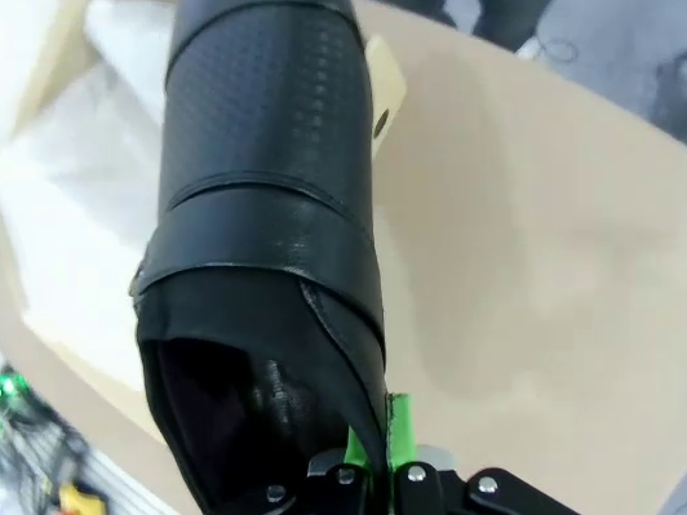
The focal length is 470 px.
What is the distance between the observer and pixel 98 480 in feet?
2.27

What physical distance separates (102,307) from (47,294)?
13.2 cm

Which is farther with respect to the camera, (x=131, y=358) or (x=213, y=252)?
(x=131, y=358)

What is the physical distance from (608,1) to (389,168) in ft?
3.95

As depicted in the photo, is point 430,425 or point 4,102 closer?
point 430,425

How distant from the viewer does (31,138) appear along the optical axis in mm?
367

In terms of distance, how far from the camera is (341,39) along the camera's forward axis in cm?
13.5

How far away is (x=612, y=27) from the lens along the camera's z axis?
1.07m

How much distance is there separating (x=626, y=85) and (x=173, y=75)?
4.361ft

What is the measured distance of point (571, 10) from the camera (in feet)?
3.62

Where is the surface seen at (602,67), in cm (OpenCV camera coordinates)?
(71.8, -53.7, 109.1)

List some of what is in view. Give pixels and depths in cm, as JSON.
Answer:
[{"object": "shoe", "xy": [273, 201], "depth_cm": 10.8}]

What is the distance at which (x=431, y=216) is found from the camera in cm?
38.9

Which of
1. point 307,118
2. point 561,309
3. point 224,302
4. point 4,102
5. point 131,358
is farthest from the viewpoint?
point 4,102

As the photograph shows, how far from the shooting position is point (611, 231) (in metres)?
0.35

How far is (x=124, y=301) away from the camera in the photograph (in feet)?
1.26

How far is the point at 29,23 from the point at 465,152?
1.943ft

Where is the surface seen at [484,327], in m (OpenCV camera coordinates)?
(0.120, 0.058, 0.380)
